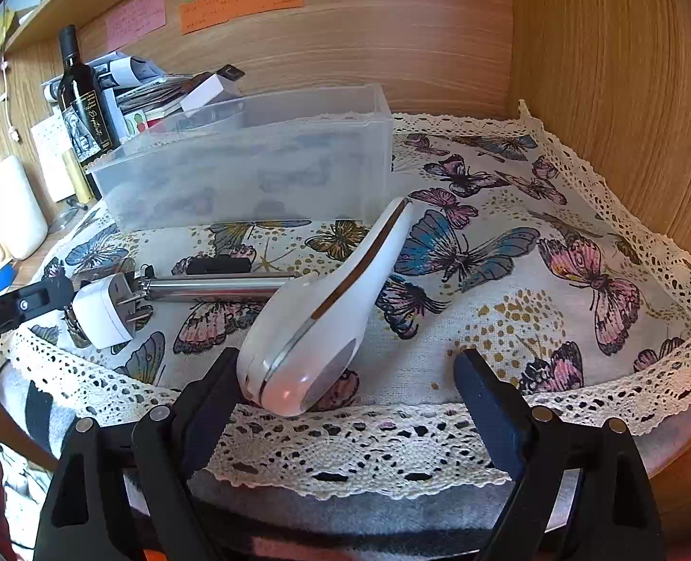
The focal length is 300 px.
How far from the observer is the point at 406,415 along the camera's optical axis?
0.099 meters

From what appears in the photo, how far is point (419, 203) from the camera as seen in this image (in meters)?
0.214

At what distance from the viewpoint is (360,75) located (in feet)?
1.196

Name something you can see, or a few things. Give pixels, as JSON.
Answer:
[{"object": "clear bin", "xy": [242, 175]}]

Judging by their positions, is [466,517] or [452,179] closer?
[466,517]

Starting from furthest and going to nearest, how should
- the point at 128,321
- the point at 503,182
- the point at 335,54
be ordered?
the point at 335,54
the point at 503,182
the point at 128,321

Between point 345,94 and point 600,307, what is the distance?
0.959ft

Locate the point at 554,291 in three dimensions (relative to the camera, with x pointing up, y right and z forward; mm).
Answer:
(-7, 114, 133)

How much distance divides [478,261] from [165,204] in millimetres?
229

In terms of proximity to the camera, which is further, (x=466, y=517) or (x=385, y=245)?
(x=385, y=245)

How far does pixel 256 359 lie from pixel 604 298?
0.625ft

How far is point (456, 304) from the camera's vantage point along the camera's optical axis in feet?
0.425

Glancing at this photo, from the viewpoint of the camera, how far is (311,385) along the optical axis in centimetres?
9.6

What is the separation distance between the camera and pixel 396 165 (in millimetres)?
268

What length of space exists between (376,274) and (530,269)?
0.085 m

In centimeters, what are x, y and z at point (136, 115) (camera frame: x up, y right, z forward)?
(23.5, -30.2, 29.6)

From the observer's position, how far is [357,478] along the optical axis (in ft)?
0.277

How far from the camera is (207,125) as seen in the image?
0.991ft
